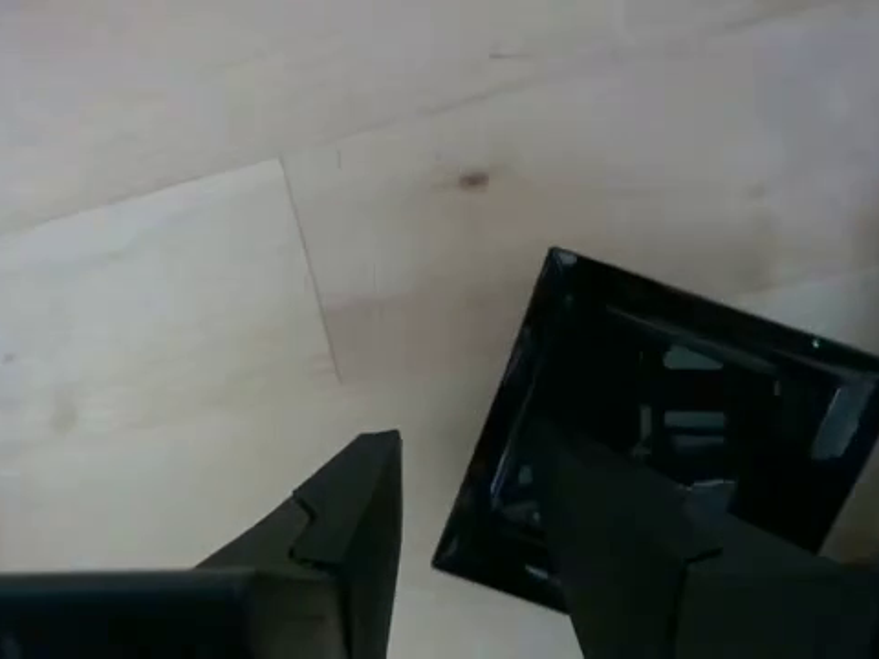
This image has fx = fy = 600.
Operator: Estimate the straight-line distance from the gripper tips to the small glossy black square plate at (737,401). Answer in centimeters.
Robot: 4.9
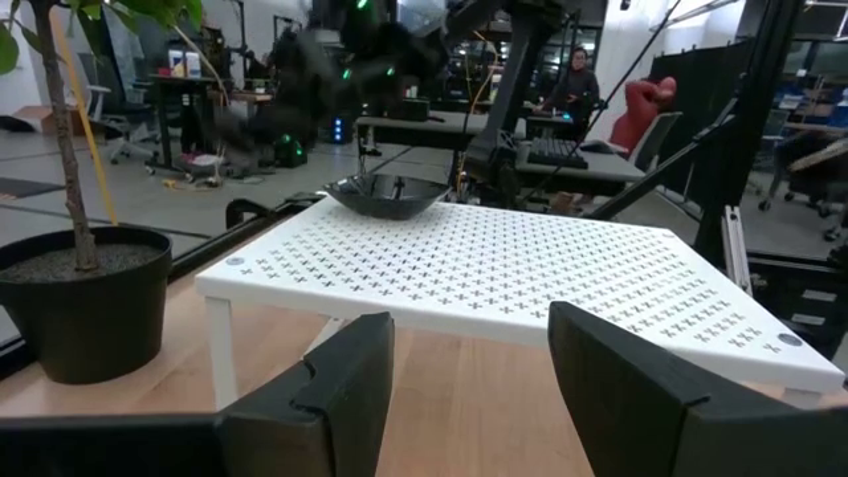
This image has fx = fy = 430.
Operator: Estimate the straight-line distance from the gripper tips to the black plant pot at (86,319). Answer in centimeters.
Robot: 33.5
